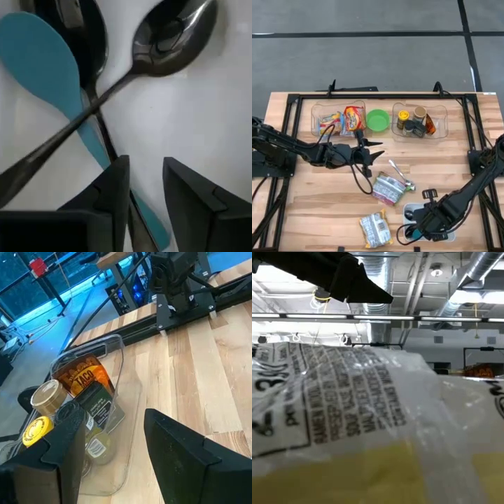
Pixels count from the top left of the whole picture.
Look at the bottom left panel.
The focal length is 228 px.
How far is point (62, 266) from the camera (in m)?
4.484
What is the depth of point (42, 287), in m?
4.687
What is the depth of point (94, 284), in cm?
484.3
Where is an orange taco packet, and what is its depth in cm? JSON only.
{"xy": [85, 378], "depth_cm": 41.1}
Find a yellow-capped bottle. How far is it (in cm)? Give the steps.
Position in the image: (36, 430)
Opposite edges: (21, 441), (52, 417)
Size in pixels = √((52 - 21)² + (441 - 417)²) = 39 px
Physical size ≈ 5.3 cm
Distance from the camera = focal length · physical size / size in pixels = 228 · 5.3 / 39 = 31.0 cm
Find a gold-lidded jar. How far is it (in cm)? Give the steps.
Position in the image: (47, 395)
Opposite edges: (37, 410), (62, 383)
Size in pixels = √((62 - 37)² + (410 - 383)²) = 37 px
Physical size ≈ 5.8 cm
Distance from the camera = focal length · physical size / size in pixels = 228 · 5.8 / 37 = 35.7 cm
